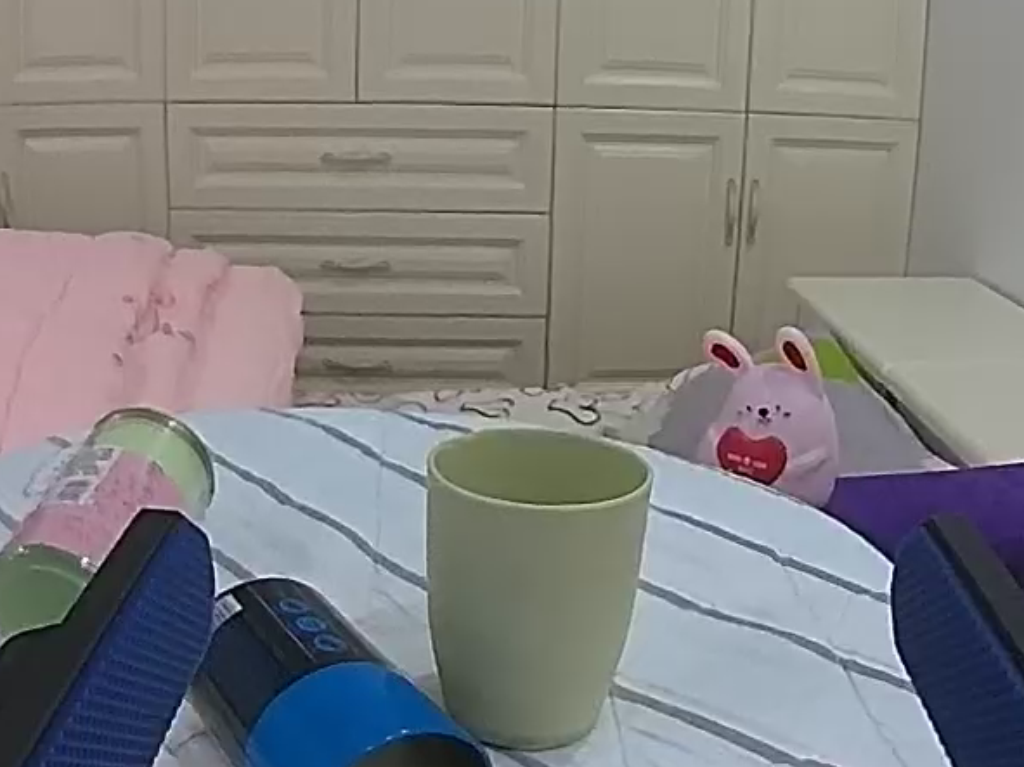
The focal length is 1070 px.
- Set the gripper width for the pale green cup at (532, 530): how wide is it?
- about 0.071 m
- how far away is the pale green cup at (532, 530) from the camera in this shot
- about 0.331 m
